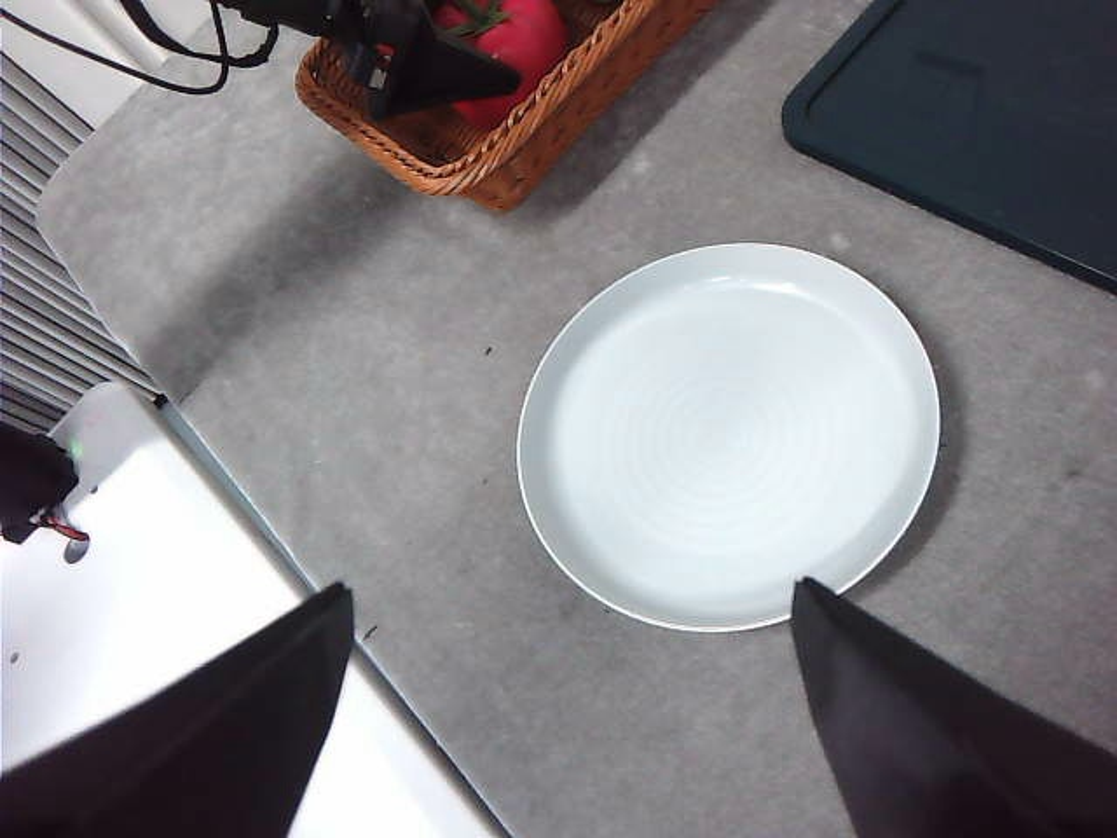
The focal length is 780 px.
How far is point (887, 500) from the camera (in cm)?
31.8
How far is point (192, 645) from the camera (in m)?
0.418
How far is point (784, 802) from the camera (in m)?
0.293
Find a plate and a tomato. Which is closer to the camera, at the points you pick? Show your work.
Plate: pixel (726, 440), depth: about 35.8 cm
Tomato: pixel (520, 34), depth: about 42.5 cm
Compare the depths: 35.8 < 42.5
Answer: plate
